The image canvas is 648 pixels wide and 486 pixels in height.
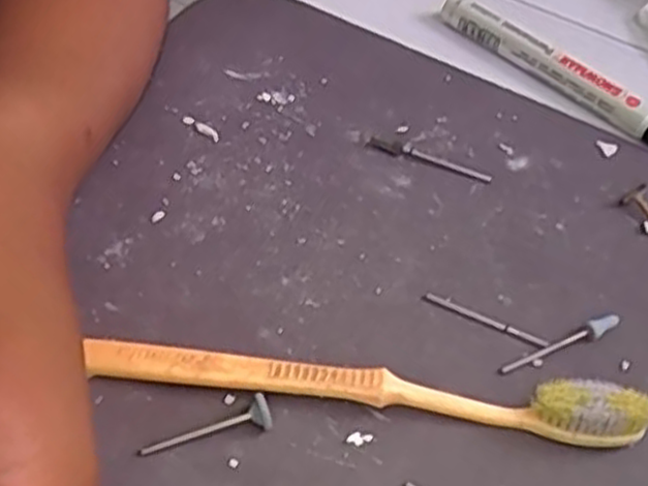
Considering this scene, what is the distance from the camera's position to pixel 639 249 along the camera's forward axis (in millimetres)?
314

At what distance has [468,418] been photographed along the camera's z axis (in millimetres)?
251

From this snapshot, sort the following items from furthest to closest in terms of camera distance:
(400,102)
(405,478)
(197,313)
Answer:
(400,102) → (197,313) → (405,478)

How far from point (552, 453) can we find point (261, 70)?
0.690 ft

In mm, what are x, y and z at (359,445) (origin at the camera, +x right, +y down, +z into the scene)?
(11, 62, 244)

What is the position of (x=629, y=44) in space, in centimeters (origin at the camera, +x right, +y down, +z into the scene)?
(15.8, -10.2, 42.2)

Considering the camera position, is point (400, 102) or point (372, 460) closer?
point (372, 460)

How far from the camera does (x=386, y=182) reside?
1.066 feet

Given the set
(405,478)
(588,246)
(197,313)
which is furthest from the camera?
(588,246)

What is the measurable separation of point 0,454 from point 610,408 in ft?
0.58

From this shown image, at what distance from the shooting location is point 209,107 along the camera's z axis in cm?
34.5

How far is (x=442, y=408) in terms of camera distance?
0.819 ft

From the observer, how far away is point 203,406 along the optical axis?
0.814ft

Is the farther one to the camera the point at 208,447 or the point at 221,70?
the point at 221,70

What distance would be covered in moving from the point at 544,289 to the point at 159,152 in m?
0.16

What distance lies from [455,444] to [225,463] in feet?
0.23

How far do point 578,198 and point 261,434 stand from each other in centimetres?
16.8

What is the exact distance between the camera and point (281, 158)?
327mm

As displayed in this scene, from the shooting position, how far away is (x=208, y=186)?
0.31 meters

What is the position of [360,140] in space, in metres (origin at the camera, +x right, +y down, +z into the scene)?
(0.015, -0.044, 0.341)

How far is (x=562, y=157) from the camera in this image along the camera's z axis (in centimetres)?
34.5

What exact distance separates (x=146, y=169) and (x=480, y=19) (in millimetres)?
183

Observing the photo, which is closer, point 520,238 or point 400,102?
point 520,238
